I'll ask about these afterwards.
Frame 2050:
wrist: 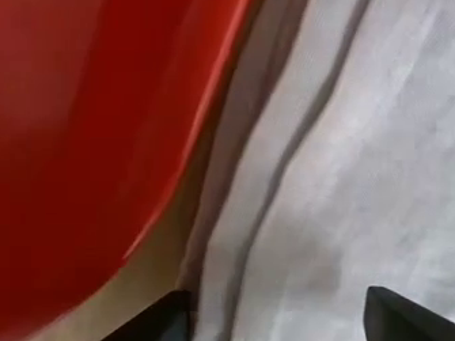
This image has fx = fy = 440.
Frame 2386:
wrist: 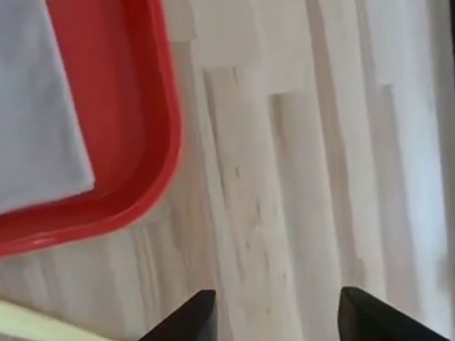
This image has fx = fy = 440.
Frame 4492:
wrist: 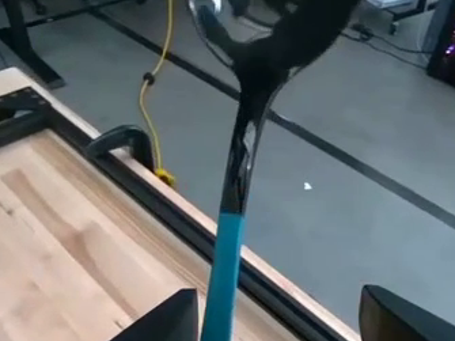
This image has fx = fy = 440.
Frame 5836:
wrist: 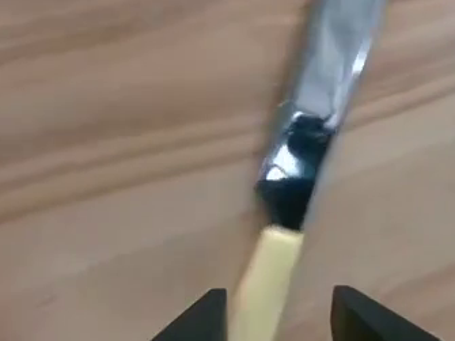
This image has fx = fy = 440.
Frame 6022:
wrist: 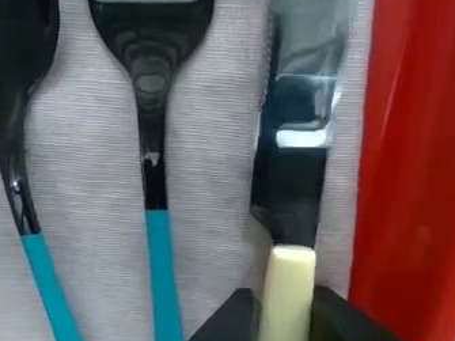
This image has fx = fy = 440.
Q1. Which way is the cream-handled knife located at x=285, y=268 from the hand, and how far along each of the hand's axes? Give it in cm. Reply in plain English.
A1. Your fingertips get to the cream-handled knife located at x=285, y=268 if you move the hand 0.0 cm to the right, 1.4 cm up and 0.8 cm back.

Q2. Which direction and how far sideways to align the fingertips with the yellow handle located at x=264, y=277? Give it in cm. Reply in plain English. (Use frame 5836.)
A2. The left/right displacement of the yellow handle located at x=264, y=277 relative to the tool tip is 0.3 cm to the left.

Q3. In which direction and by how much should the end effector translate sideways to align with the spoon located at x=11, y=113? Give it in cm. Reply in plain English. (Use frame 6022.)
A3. Seen from the wrist camera, the spoon located at x=11, y=113 is offset from the fingertips by 5.9 cm to the left.

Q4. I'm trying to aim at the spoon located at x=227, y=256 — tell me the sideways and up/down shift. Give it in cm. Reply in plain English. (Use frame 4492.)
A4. The in-plane displacement between the gripper axis and the spoon located at x=227, y=256 amounts to 1.2 cm to the left and 1.4 cm up.

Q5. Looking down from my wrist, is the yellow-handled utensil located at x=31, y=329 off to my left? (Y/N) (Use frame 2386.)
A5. Y

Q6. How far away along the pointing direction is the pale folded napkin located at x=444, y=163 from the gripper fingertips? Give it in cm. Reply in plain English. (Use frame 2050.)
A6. Projected onto the approach axis, the distance from the fingertips to the pale folded napkin located at x=444, y=163 comes to 1.6 cm.

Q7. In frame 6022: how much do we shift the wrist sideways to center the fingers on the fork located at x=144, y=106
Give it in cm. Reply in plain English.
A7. Measured left/right from the fingertips, the fork located at x=144, y=106 sits 3.0 cm to the left.

